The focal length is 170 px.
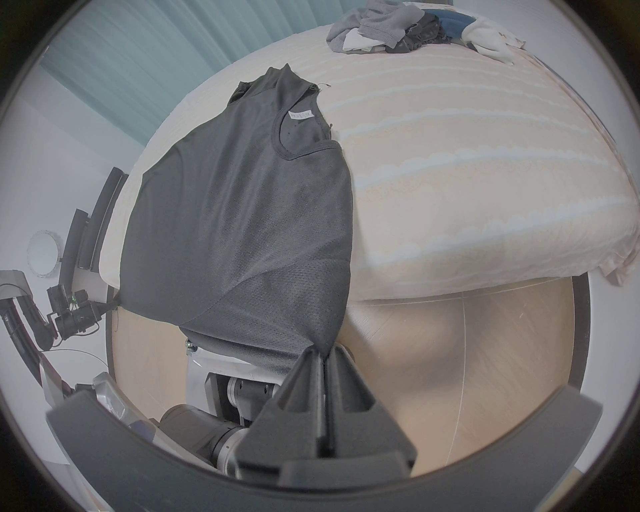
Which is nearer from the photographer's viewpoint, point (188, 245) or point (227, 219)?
point (227, 219)

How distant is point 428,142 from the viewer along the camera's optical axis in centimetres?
13.9

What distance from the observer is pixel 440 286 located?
14.5 cm

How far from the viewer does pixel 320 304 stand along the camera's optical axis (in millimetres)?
102

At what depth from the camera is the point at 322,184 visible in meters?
0.145

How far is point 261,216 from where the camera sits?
0.161 m

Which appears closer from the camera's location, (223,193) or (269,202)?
(269,202)

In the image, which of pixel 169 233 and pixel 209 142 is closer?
pixel 169 233

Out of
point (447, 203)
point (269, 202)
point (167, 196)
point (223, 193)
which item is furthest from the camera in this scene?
point (167, 196)

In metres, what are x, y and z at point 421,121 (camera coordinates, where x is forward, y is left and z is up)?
(0.148, -0.117, 0.154)

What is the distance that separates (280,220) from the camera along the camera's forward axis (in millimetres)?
153

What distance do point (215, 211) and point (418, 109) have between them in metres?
0.283

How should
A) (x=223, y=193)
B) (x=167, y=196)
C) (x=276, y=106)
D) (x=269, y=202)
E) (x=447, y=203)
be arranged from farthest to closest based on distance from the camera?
(x=167, y=196)
(x=276, y=106)
(x=223, y=193)
(x=269, y=202)
(x=447, y=203)

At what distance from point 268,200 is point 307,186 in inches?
1.67

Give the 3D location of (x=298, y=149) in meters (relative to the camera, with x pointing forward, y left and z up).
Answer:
(0.174, 0.023, 0.119)

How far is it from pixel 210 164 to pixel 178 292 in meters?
0.205

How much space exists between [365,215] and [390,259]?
44 millimetres

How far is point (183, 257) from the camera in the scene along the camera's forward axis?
0.200m

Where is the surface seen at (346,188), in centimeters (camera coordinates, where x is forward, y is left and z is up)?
(13.9, -2.4, 5.7)

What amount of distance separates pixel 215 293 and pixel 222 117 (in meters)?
0.378

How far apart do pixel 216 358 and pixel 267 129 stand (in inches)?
17.76

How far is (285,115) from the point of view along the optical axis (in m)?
0.210

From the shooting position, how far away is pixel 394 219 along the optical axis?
0.135 meters
